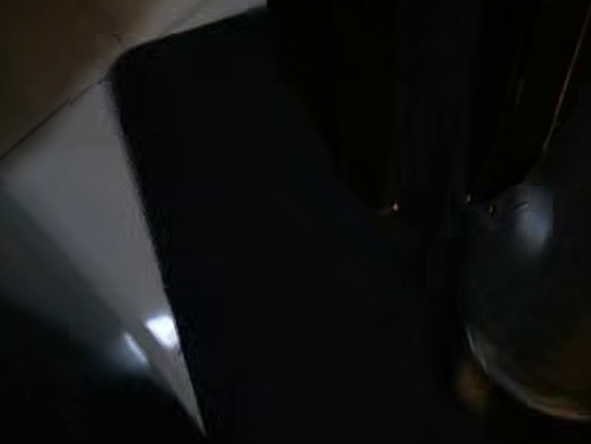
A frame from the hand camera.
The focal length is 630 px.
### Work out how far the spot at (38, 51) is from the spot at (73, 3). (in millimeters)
83 millimeters

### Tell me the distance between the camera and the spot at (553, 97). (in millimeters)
84 millimeters

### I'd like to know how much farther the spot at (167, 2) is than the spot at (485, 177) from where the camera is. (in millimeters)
839 millimeters

